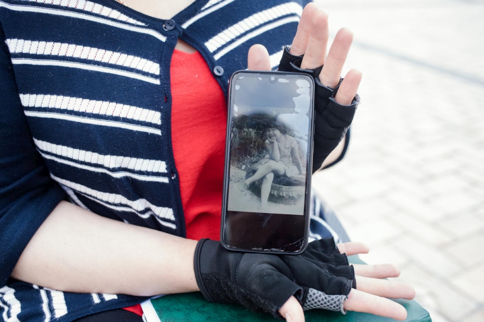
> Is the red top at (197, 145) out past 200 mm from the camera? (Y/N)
Y
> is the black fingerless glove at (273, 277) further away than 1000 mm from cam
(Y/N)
N
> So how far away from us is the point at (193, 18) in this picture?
The camera is 571 mm from the point at (193, 18).
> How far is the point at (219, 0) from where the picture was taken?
585 mm or so.
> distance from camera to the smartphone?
That's 526 mm.
